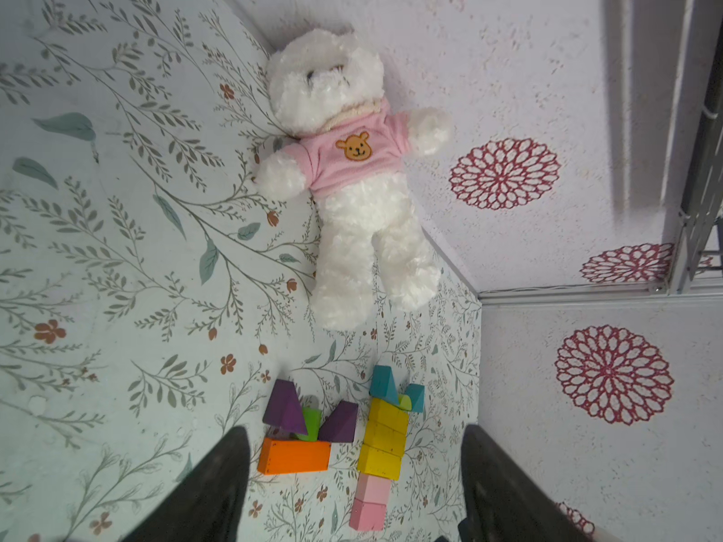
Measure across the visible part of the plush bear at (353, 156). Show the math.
Real size ≈ 28.4 cm
Opposite edges: (339, 329), (363, 44)
Apparent size = sqrt((363 - 339)^2 + (329 - 44)^2) = 286 px
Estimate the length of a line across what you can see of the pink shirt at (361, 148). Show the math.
Real size ≈ 12.3 cm
Opposite edges: (305, 176), (406, 127)
Apparent size = sqrt((406 - 305)^2 + (176 - 127)^2) = 112 px
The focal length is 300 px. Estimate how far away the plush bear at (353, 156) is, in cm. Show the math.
Depth = focal length * real size / apparent size = 300 * 28.4 / 286 = 29.8 cm
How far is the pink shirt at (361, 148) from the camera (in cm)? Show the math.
Depth = focal length * real size / apparent size = 300 * 12.3 / 112 = 32.9 cm
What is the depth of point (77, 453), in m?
0.197
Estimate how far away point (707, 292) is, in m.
0.637
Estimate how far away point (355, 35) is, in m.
0.328
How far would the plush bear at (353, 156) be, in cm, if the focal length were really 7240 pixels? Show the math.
Depth = focal length * real size / apparent size = 7240 * 28.4 / 286 = 718.9 cm
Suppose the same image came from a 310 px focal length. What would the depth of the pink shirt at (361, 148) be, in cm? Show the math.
Depth = focal length * real size / apparent size = 310 * 12.3 / 112 = 34.0 cm
